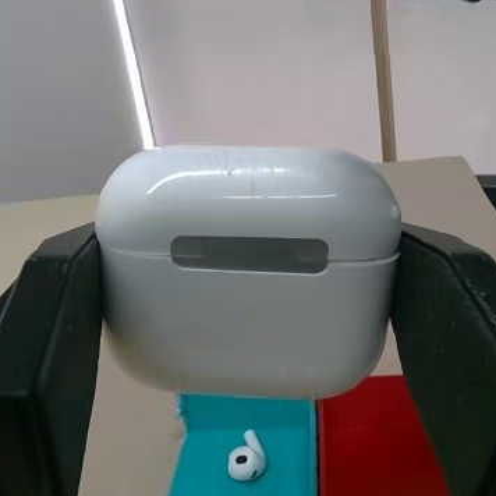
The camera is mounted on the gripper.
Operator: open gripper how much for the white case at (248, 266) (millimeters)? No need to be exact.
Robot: 46 mm
